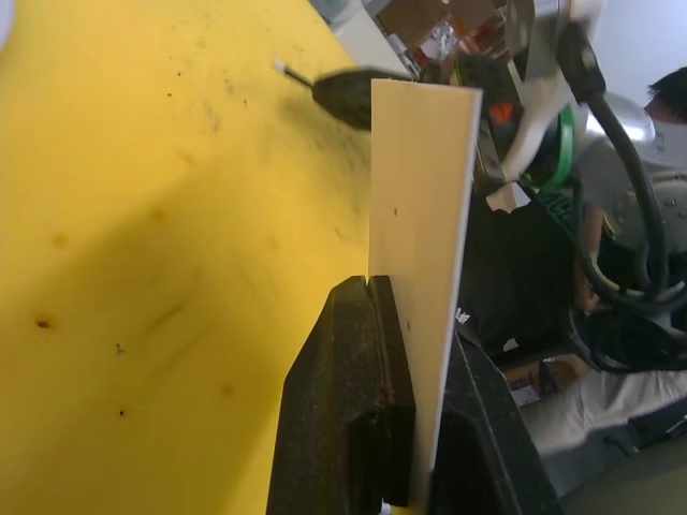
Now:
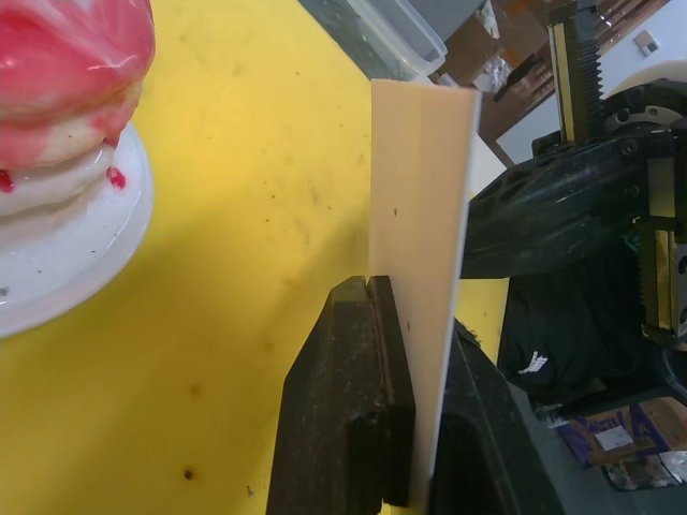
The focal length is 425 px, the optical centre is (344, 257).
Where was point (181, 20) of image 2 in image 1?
out of view
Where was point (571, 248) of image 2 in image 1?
moved
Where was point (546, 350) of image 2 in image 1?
[469, 308]
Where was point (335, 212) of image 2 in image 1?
[252, 109]
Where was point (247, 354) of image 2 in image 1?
[130, 218]
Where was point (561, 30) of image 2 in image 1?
moved
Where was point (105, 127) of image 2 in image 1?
out of view
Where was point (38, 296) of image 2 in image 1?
out of view
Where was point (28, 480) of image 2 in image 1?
out of view
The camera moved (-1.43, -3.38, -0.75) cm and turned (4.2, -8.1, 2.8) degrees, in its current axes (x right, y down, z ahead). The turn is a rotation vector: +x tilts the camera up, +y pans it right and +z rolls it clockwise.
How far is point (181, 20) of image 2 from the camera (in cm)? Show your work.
In image 1: out of view, so can't triangulate
Estimated depth ≈ 23.1 cm
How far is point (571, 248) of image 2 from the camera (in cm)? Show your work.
In image 1: it moved, so can't triangulate
Estimated depth ≈ 12.5 cm
